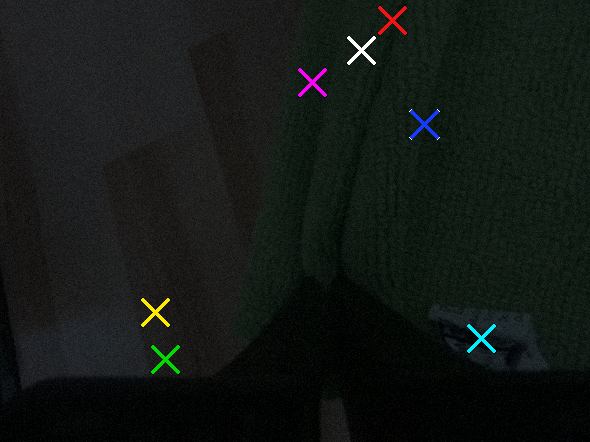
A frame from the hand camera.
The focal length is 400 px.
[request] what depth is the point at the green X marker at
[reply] ~12.0 centimeters
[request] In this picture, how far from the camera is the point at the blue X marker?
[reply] ~10.0 centimeters
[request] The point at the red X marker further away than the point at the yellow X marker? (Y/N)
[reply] N
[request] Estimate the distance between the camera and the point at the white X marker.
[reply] ~10.3 centimeters
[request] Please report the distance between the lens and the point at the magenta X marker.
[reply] ~11.0 centimeters
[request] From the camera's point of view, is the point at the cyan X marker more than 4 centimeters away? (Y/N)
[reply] Y
